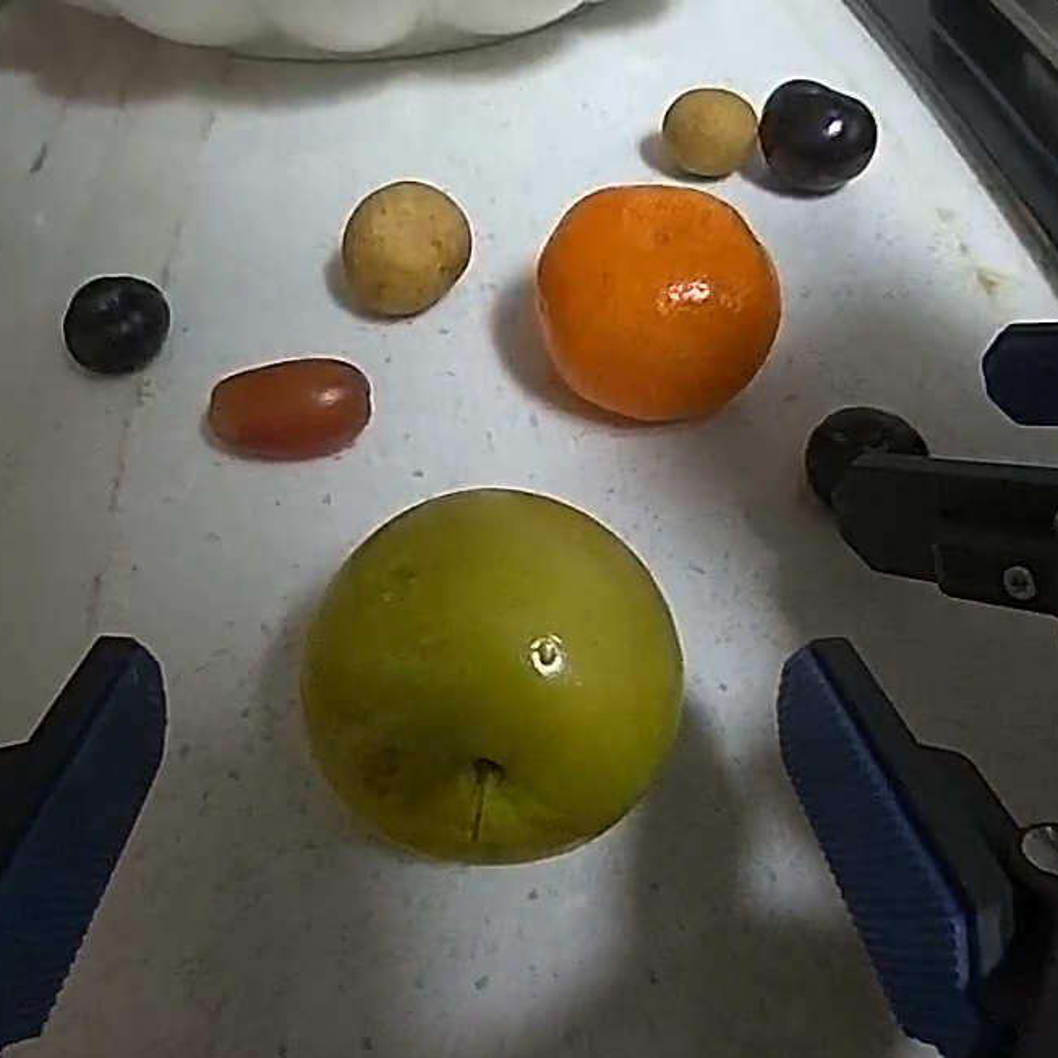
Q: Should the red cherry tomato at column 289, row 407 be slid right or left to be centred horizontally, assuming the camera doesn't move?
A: Right
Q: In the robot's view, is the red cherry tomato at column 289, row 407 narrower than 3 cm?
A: Yes
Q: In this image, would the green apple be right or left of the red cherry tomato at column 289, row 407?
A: Right
